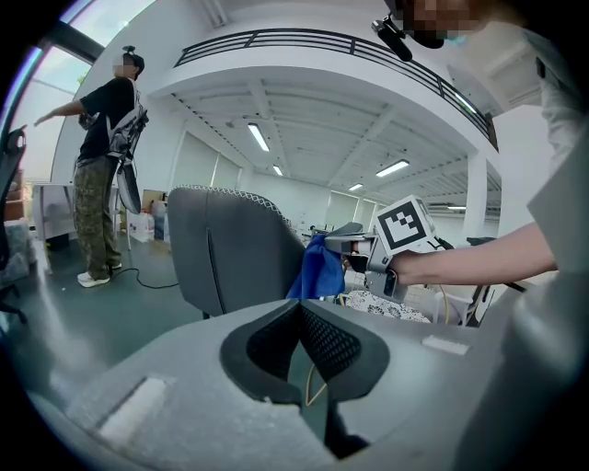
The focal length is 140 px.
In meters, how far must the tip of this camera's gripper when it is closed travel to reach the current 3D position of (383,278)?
0.158

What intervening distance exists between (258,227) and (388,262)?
207 millimetres

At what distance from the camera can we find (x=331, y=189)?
17.490ft

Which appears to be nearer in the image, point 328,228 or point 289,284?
point 289,284

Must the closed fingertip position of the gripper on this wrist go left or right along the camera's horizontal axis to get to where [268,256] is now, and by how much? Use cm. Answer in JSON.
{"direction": "left", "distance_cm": 5.9}

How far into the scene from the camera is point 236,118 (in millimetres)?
2351

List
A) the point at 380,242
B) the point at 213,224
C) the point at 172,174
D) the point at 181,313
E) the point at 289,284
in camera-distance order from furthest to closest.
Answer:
the point at 172,174 → the point at 181,313 → the point at 289,284 → the point at 213,224 → the point at 380,242

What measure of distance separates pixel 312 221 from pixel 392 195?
11.668 ft

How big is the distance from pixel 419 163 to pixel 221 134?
16.826 ft

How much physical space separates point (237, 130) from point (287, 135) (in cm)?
130.5

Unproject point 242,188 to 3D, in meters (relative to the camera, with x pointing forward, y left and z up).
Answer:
(5.247, 2.200, 1.854)

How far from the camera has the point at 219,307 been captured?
334 millimetres

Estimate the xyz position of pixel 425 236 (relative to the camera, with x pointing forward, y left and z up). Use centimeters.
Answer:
(13.9, -16.2, -0.4)

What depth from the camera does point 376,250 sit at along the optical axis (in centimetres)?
18.9

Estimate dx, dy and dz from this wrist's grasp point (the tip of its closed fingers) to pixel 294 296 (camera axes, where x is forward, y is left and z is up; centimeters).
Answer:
(16.7, 1.5, -7.8)

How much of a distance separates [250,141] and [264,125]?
3.769ft

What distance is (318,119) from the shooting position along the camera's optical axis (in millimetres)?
2074

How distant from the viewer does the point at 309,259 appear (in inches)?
10.99

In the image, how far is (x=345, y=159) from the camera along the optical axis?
343.9 cm

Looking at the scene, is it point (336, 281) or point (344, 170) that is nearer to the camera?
point (336, 281)

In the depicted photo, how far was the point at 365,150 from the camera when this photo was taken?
270.9cm

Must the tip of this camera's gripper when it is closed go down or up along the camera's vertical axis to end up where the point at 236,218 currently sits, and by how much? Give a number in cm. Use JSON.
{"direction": "up", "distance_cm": 8.0}

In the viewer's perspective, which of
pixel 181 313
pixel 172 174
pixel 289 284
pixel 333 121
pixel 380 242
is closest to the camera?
pixel 380 242

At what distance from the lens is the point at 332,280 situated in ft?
0.923

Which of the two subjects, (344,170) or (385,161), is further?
(344,170)

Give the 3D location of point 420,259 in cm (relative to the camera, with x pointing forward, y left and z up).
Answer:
(16.7, -18.4, -3.9)

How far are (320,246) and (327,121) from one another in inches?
109.68
